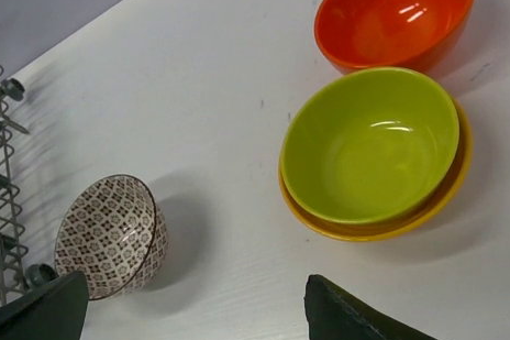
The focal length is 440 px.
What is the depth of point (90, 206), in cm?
41.6
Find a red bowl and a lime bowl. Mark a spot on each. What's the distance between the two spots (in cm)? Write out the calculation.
Red bowl: pixel (394, 17), depth ~ 35.0 cm
Lime bowl: pixel (369, 146), depth ~ 32.7 cm
Gap across the image ~ 11.3 cm
Depth gap = 35.0 - 32.7 = 2.3 cm
Total distance = sqrt(gap across the image**2 + depth gap**2) = sqrt(11.3**2 + 2.3**2) = 11.5 cm
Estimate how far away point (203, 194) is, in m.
0.420
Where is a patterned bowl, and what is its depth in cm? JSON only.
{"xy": [113, 234], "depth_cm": 41.9}
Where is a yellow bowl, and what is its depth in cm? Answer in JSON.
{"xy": [389, 229], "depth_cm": 27.0}
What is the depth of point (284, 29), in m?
0.441
